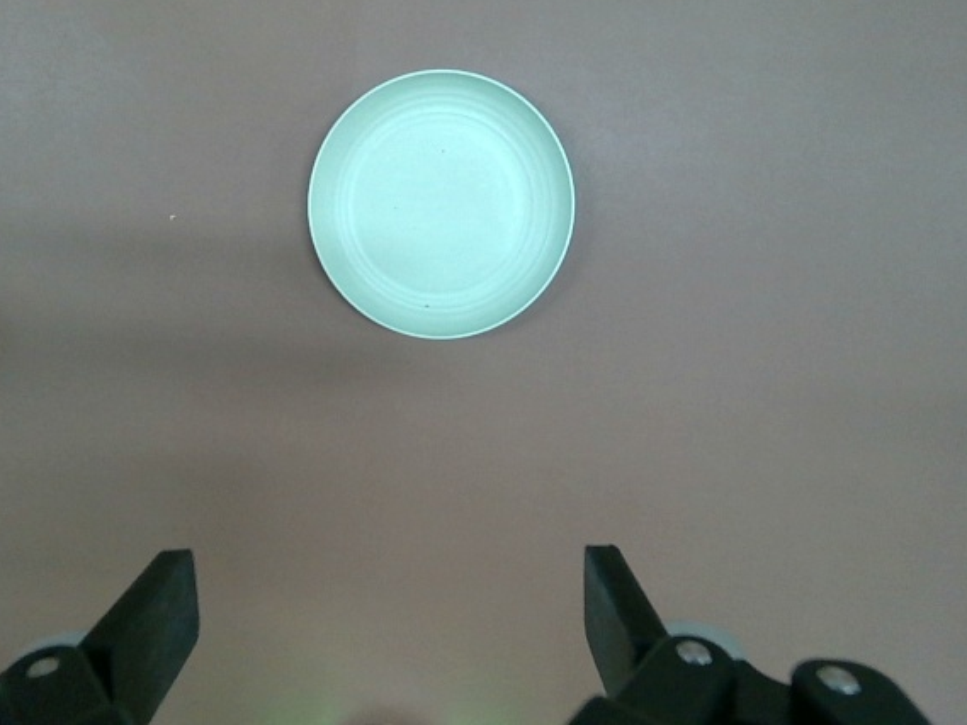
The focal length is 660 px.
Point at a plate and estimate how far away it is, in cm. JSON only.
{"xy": [442, 182], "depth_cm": 57.9}
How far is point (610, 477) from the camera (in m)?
0.636
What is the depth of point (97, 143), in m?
0.574
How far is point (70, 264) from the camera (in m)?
0.595
